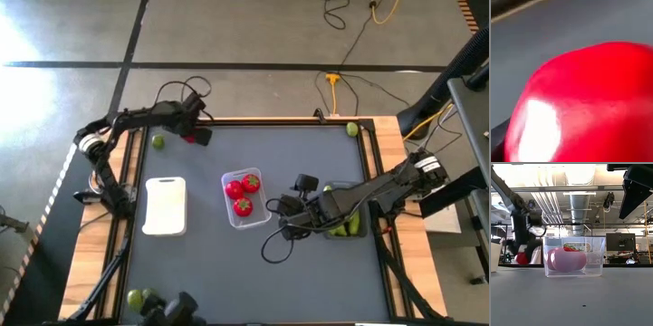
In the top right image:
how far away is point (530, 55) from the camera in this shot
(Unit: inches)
I'd say 5.6 in.
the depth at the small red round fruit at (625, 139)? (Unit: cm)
6.5 cm or so.
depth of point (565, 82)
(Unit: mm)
74 mm from the camera.
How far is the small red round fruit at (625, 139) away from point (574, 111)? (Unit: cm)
They're about 1.3 cm apart.
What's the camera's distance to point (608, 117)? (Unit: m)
0.067 m.
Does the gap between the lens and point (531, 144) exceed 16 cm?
No.
